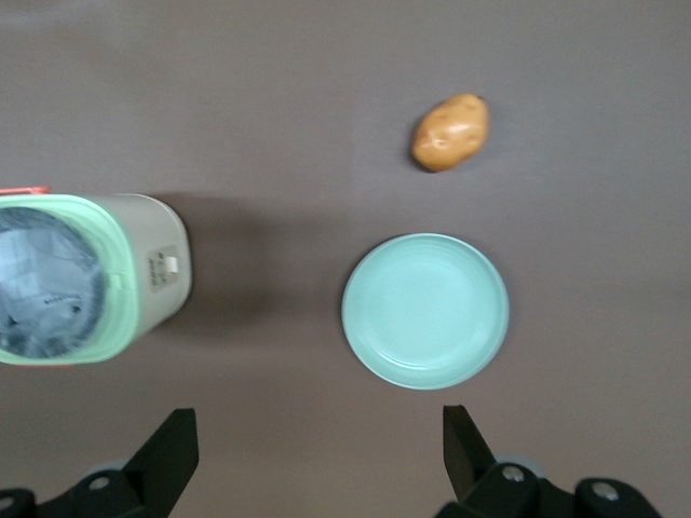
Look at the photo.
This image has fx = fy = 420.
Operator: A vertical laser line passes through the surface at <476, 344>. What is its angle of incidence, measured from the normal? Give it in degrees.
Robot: 19
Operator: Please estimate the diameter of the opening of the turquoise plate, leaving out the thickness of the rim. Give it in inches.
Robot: 7.4
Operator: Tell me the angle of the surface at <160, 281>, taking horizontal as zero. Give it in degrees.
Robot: 87
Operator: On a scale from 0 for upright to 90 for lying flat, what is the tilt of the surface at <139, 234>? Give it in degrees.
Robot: 5
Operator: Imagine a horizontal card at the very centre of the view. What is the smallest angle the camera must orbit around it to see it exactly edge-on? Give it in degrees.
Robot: 79
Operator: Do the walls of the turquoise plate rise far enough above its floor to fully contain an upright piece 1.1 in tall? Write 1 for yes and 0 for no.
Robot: 0
